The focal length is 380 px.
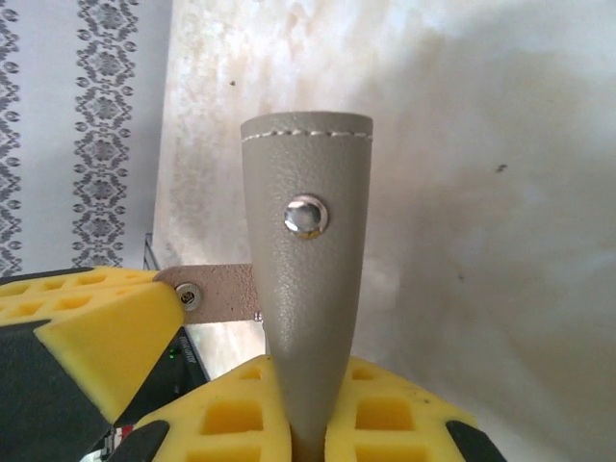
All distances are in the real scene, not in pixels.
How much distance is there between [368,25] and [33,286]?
15.6 centimetres

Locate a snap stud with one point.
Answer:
(306,216)

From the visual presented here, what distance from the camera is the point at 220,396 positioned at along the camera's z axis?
7.1 cm

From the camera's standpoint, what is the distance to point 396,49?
0.439 ft

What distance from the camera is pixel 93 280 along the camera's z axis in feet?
0.438

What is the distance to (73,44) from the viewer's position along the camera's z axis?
0.491 metres

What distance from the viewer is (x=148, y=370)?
0.116 meters

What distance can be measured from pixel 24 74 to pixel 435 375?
0.592 meters

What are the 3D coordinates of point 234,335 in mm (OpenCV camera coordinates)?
(-51, 70, 264)

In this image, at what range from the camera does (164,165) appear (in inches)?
19.66

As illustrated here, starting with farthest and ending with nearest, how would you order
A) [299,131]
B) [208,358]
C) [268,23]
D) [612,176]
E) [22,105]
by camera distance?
[22,105]
[208,358]
[268,23]
[612,176]
[299,131]

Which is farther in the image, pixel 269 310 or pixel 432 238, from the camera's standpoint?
pixel 432 238

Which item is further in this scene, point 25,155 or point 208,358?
point 25,155

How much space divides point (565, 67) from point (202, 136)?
0.306 meters

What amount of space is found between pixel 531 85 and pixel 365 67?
0.071 metres

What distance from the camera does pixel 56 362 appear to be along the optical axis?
0.100m

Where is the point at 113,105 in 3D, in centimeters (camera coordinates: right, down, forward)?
(-27.7, -18.4, 53.3)

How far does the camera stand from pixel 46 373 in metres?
0.099
